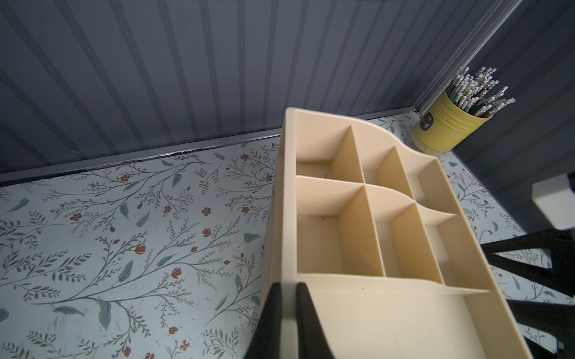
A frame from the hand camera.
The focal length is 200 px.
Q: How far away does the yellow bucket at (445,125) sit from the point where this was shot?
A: About 480 millimeters
